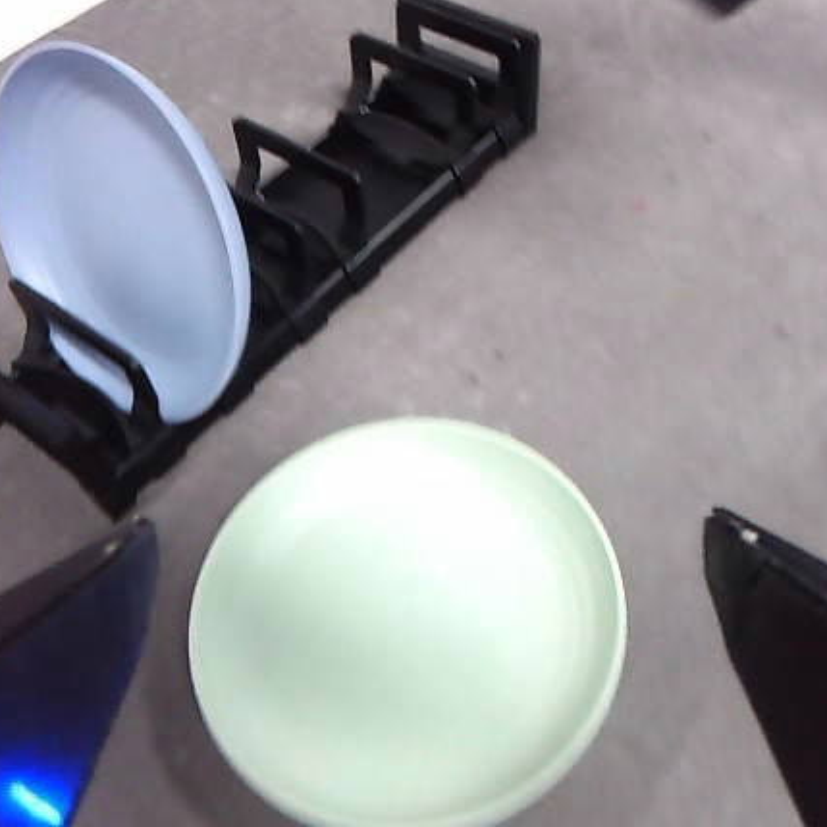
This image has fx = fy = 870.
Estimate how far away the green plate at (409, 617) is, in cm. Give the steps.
Real span ≈ 20.0 cm
Edge pixels: (189, 621), (625, 621)
Apparent span = 625 - 189 = 436 px
Depth = focal length · real span / apparent span = 870 · 20.0 / 436 = 39.9 cm
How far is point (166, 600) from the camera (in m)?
0.441
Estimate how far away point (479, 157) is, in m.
0.599
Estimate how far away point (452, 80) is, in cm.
56.6
